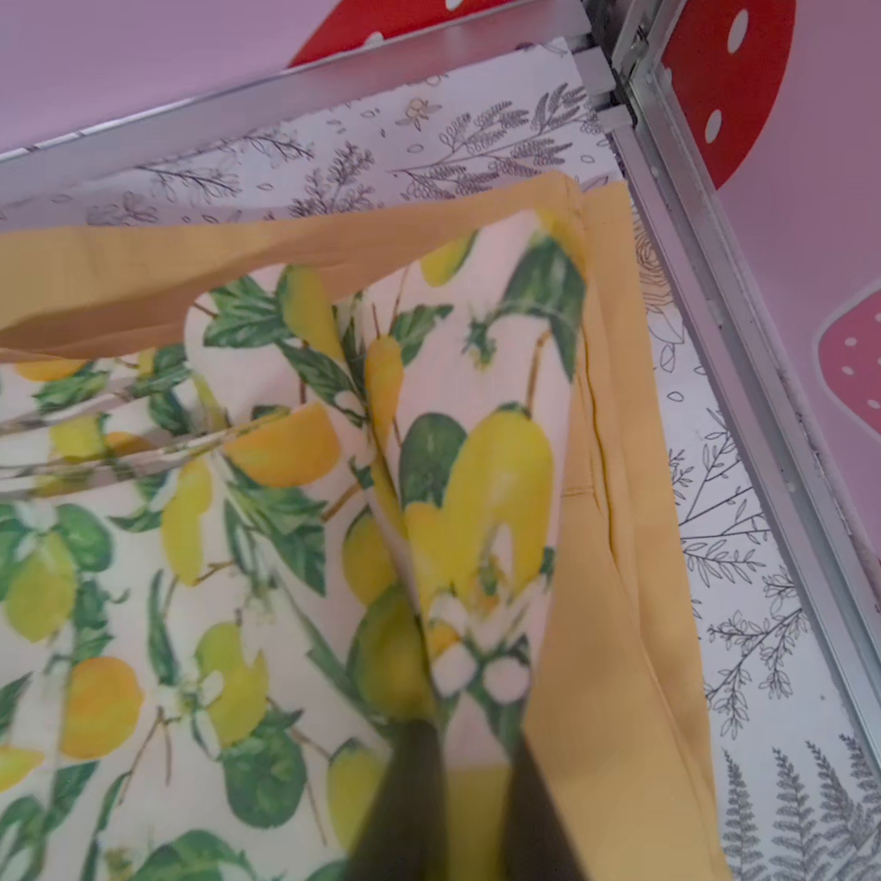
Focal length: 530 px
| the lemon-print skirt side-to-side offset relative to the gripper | left: 8.4 centimetres |
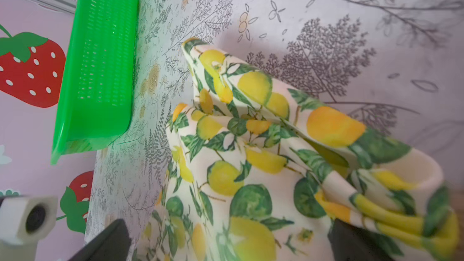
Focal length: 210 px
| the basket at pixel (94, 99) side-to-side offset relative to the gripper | left: 21.6 centimetres |
